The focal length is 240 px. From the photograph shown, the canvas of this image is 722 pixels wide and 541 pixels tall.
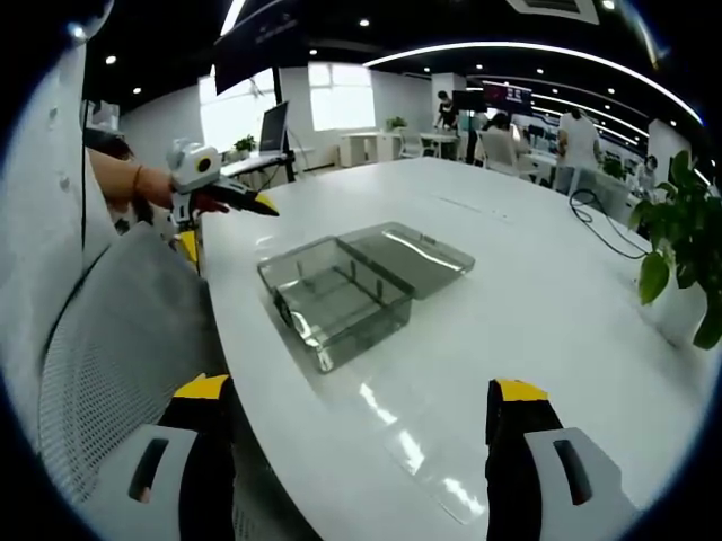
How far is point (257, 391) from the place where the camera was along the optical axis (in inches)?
7.57

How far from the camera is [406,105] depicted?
16.258 feet

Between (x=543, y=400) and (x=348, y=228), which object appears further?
(x=348, y=228)

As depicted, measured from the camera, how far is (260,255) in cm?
40.5

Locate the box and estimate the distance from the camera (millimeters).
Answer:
(336, 302), 289 millimeters

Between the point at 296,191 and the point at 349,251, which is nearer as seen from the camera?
the point at 349,251

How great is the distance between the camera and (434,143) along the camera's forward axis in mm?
3243

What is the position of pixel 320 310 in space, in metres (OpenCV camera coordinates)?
(-0.049, 0.042, 0.278)

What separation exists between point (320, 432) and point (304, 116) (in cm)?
538.4

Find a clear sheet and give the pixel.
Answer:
(434, 467)

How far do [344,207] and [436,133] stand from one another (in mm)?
4157

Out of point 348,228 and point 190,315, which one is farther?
point 348,228

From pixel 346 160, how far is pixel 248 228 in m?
4.73

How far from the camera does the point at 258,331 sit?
0.26m

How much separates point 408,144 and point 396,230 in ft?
11.94

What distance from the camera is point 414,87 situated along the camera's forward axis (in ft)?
15.65

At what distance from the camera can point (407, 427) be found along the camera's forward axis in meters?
0.16

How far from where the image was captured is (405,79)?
179.71 inches

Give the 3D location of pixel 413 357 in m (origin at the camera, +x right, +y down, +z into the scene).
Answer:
(0.050, 0.080, 0.218)
